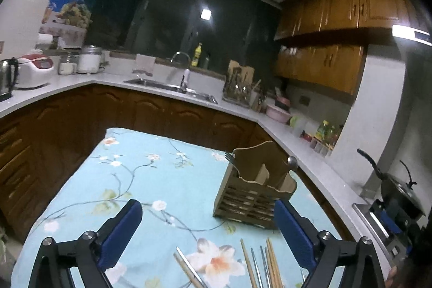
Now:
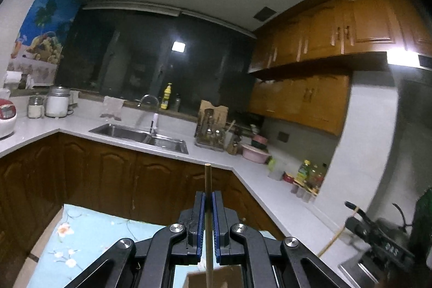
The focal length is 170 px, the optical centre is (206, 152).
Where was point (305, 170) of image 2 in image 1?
[323, 130]
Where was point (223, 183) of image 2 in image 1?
[248, 133]
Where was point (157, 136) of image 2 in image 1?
[187, 89]
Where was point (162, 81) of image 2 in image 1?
[191, 43]
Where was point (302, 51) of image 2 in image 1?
[323, 23]
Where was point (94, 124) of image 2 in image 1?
[126, 78]
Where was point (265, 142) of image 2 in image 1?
[288, 103]
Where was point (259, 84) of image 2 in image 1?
[284, 51]
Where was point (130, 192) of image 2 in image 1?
hidden
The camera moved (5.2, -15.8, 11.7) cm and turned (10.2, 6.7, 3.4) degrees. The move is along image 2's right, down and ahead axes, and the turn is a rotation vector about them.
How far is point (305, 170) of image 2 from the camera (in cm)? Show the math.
Same point in image 1: (323, 130)
Lens distortion: too large to triangulate
Depth ≈ 113.3 cm
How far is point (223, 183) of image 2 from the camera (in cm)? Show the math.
Same point in image 1: (248, 133)
Lens distortion: small
Without the rotation = (248, 133) rotated by (-10.2, -6.7, -3.4) degrees = (227, 162)
Shift in y = 162 - 183 = -21 px
Pixels from centre = 162 - 152 = 10 px
Depth = (focal length · move down - pixels from centre · move ahead) / shift = (170 · (-15.8) - 10 · 11.7) / (-21) = (-2686 - 117) / (-21) = -2803 / (-21) = 133.5 cm
